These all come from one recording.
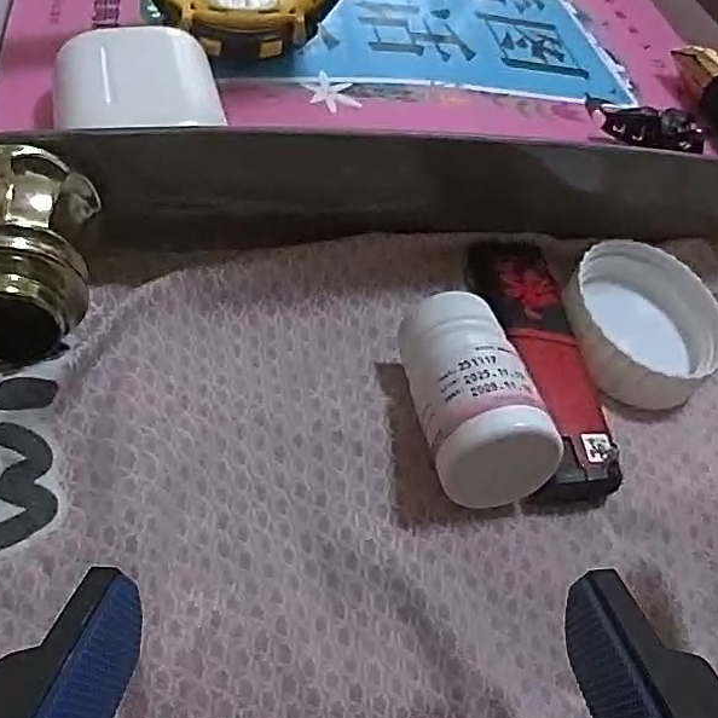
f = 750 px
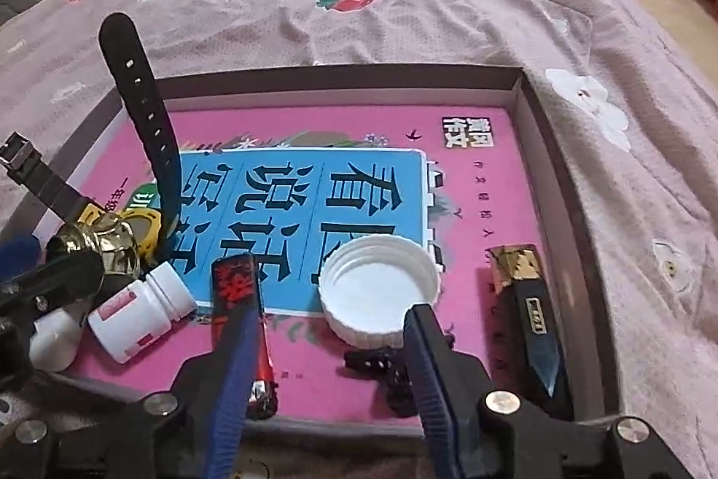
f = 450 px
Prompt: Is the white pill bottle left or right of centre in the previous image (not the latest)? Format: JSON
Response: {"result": "right"}

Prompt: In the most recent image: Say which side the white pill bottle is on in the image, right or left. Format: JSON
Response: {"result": "left"}

